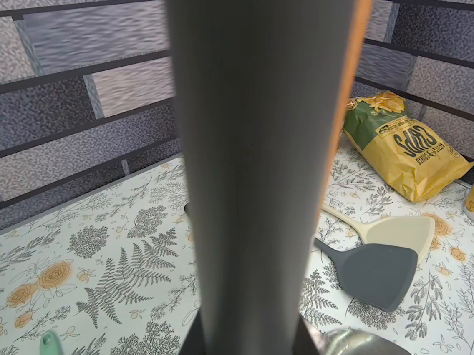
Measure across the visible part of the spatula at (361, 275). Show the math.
Actual size: about 7.3 cm
Endpoints: (358, 299), (366, 244)
Size in pixels = sqrt((366 - 358)^2 + (299 - 244)^2) = 56 px
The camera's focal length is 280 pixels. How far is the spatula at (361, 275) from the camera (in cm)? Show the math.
Depth = focal length * actual size / size in pixels = 280 * 7.3 / 56 = 36.5 cm
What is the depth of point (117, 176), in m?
0.598
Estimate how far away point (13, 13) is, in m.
0.395
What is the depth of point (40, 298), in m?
0.372
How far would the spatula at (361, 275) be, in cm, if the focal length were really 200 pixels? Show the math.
Depth = focal length * actual size / size in pixels = 200 * 7.3 / 56 = 26.1 cm
